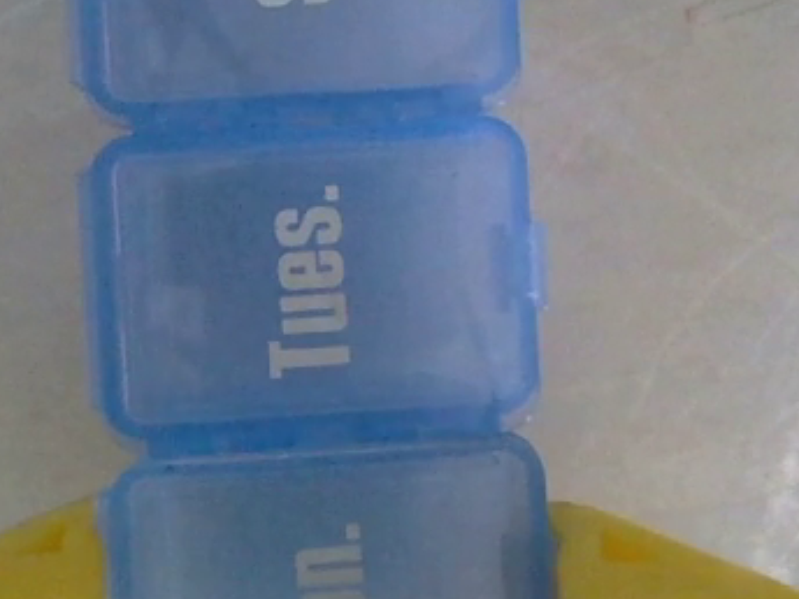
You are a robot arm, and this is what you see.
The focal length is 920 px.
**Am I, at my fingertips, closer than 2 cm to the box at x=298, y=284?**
Nope.

